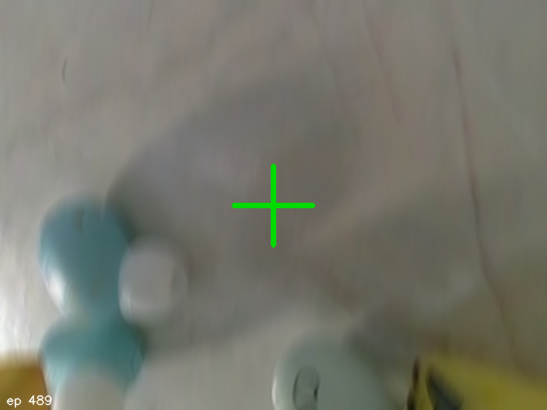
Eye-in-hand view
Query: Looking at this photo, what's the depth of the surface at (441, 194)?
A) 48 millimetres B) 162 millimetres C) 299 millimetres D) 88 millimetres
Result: D)
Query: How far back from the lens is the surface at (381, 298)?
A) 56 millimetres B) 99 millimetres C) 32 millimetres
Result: B)
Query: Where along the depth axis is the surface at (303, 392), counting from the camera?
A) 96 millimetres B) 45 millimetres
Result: A)
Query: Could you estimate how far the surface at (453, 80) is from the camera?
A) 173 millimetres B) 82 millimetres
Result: B)
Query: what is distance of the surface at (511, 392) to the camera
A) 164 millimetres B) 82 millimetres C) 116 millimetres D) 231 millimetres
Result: B)
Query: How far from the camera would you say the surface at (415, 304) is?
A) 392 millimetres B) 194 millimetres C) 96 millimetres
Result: C)
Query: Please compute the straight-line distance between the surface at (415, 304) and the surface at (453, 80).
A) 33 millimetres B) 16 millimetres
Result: A)
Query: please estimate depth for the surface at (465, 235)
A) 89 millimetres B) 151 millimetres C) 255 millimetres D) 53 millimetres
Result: A)
